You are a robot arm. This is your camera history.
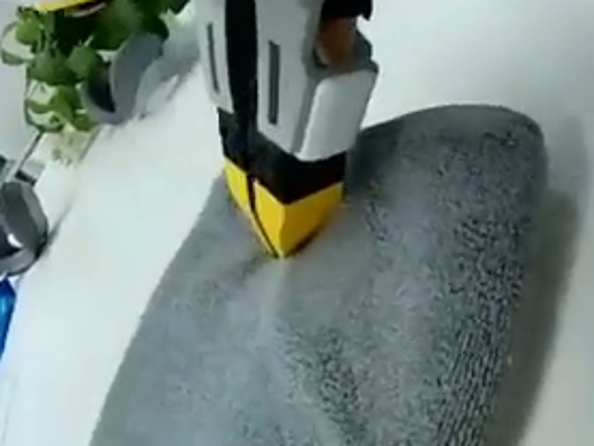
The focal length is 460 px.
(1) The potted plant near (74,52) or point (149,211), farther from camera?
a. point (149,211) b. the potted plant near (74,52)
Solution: b.
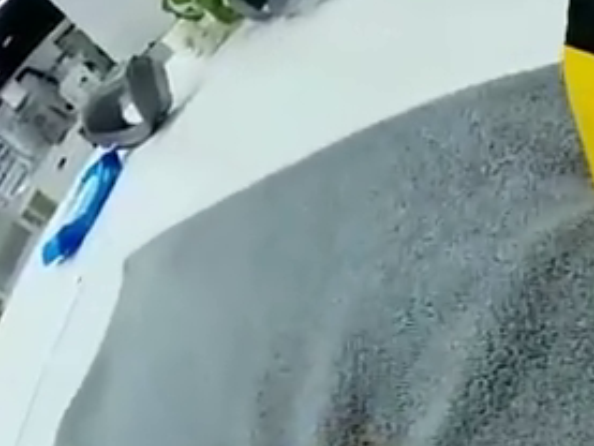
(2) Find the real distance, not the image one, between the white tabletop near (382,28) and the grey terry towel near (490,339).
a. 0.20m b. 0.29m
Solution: b.
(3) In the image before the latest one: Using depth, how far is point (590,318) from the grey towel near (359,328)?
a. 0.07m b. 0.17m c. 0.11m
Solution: a.
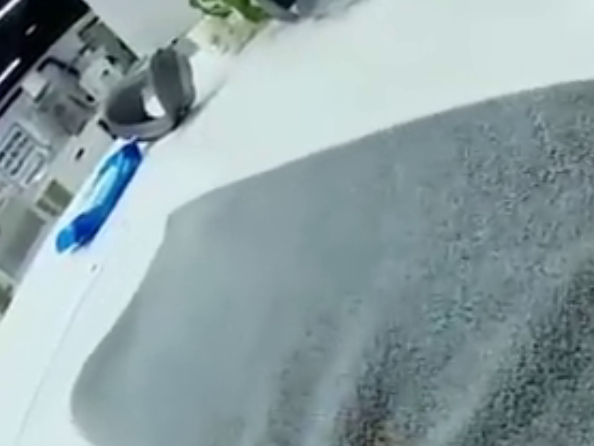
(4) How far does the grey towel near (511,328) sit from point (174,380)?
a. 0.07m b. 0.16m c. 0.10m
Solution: b.
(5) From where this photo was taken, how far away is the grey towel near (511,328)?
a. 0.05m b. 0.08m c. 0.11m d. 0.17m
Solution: c.
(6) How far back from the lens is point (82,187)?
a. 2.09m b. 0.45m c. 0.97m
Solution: c.
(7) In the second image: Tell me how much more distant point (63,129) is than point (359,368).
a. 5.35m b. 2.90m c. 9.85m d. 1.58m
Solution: b.
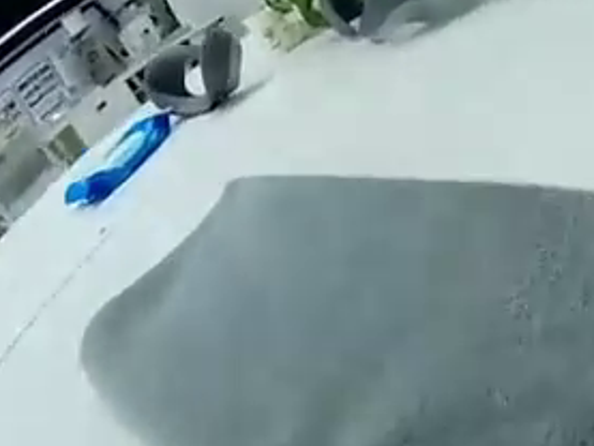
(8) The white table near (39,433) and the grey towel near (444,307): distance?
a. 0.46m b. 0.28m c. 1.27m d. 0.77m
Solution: b.
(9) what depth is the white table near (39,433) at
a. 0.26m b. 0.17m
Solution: a.
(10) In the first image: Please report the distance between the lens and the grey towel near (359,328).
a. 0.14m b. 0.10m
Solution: a.
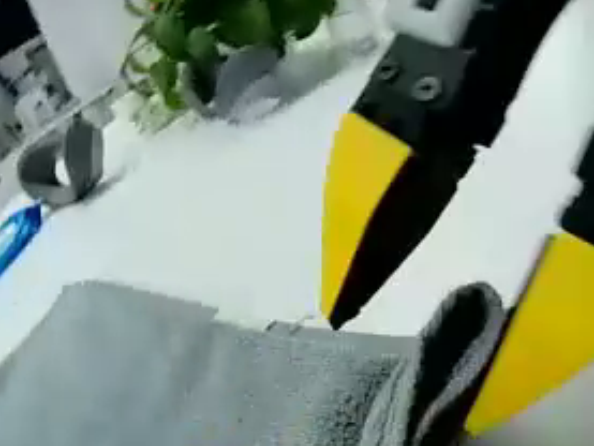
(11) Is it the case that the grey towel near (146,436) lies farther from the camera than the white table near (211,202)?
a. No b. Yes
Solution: a.
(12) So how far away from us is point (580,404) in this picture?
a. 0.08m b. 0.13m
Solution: b.
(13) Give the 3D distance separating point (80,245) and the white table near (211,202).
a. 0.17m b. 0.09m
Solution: a.
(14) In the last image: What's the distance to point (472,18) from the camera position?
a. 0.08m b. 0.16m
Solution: a.
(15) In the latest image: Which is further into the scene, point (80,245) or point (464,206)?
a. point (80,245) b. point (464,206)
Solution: a.
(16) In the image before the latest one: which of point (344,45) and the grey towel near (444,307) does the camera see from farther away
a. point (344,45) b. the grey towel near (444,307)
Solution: a.
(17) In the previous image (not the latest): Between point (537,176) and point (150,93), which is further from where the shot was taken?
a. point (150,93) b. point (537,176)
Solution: a.
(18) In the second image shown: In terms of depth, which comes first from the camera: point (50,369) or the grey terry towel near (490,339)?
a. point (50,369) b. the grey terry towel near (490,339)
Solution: b.
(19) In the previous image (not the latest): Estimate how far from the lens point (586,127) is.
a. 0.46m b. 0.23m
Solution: b.
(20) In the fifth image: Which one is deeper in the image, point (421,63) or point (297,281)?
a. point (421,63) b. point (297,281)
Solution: b.
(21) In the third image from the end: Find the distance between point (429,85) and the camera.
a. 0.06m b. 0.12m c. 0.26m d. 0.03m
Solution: c.
